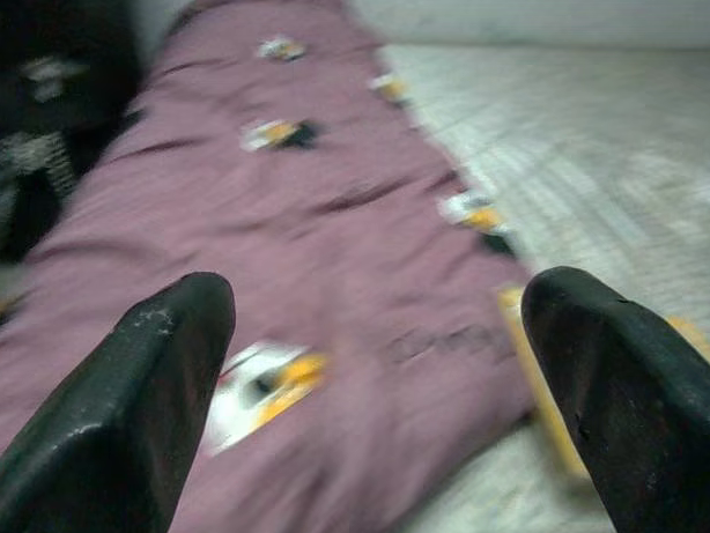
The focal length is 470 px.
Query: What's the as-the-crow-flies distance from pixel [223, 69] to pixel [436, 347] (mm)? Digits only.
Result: 789
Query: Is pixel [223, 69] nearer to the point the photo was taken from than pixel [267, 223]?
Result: no
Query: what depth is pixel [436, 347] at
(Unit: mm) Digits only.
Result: 306
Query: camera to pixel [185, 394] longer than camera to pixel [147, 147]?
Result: no
